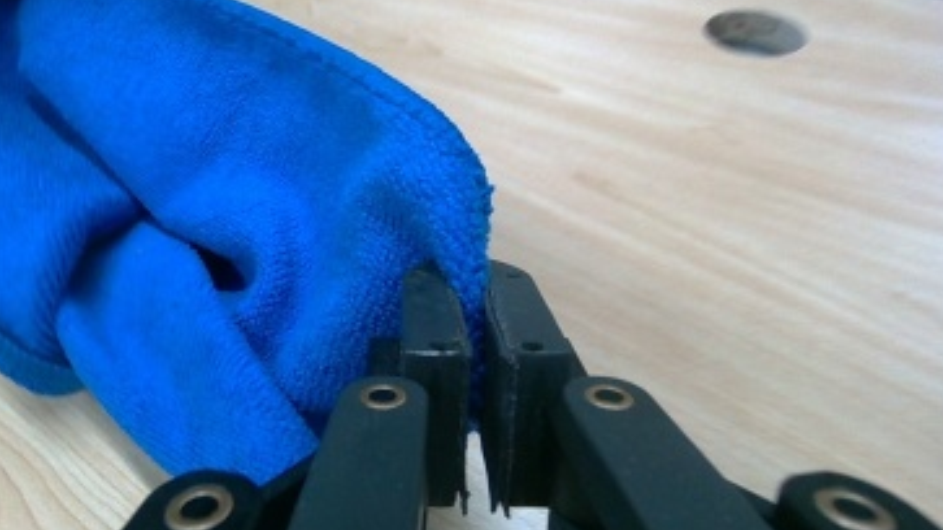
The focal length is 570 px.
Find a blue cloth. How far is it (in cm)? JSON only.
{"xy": [193, 183], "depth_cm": 17.4}
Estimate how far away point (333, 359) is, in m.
0.13
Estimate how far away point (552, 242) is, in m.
0.22
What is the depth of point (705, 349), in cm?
18.3
